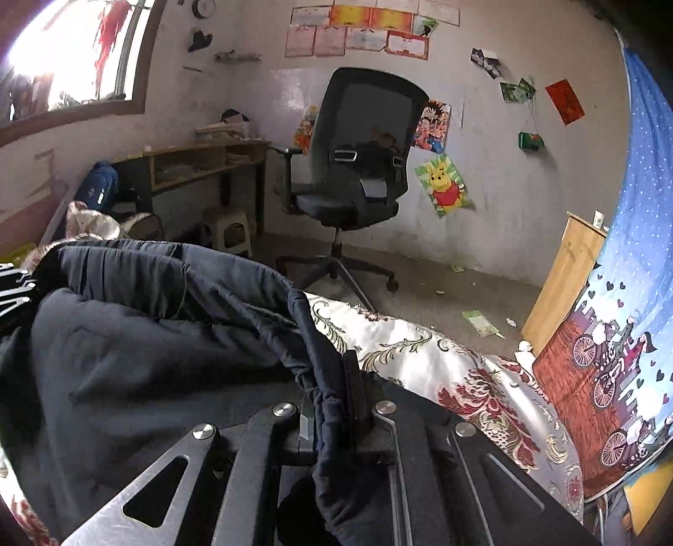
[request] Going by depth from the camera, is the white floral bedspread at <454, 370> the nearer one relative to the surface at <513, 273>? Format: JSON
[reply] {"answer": true}
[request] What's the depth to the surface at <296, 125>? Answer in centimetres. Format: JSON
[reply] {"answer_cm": 142.2}
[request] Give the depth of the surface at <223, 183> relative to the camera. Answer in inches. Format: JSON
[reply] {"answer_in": 65.4}
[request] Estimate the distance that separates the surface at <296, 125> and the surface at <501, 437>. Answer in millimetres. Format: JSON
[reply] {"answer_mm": 1792}
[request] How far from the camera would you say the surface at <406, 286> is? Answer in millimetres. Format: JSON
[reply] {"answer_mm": 1437}
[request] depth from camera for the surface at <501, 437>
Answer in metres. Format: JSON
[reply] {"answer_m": 0.207}
